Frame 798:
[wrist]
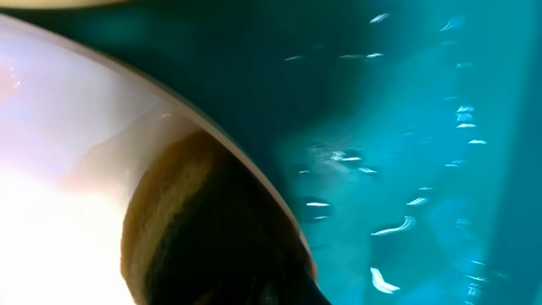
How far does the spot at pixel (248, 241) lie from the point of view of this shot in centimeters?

8.0 cm.

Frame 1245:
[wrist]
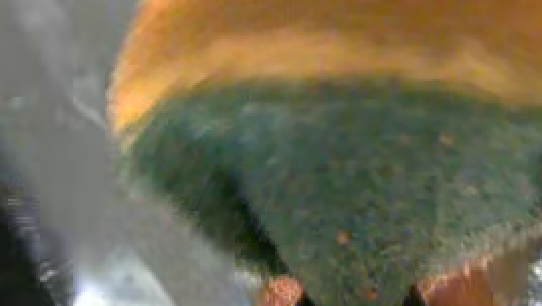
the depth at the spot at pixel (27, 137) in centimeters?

12.8 cm.

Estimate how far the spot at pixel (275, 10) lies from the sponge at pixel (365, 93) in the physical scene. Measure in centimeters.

1.6 cm.

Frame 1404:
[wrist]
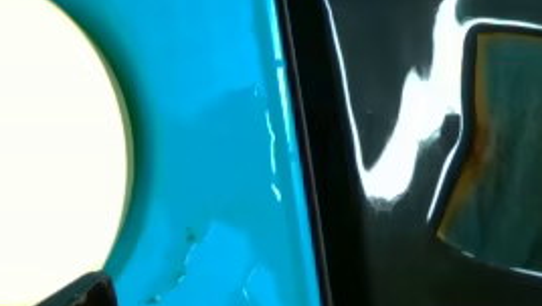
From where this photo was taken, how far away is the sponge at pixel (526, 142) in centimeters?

25.3 cm.

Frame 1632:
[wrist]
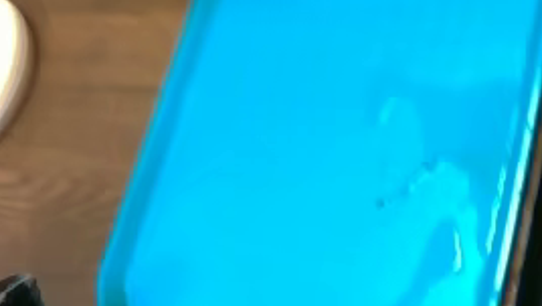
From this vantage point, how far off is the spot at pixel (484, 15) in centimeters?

42.3 cm.

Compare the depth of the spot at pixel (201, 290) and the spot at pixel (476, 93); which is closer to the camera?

The spot at pixel (476, 93).

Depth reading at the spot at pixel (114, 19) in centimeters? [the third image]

34.4 cm.

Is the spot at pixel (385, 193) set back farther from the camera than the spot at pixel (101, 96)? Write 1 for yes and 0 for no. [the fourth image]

0

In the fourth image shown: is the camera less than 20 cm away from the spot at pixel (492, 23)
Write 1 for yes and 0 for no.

0

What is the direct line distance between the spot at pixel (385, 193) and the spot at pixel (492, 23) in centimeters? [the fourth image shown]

13.4 cm.

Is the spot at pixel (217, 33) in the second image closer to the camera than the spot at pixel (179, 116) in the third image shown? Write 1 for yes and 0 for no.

1

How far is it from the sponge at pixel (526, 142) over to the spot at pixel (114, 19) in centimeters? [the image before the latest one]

21.4 cm.

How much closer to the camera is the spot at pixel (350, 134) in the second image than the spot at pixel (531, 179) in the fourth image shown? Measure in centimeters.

30.6 cm.

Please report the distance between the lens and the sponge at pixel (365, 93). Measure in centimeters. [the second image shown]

7.1 cm.

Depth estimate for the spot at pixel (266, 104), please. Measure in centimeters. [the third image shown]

31.9 cm.

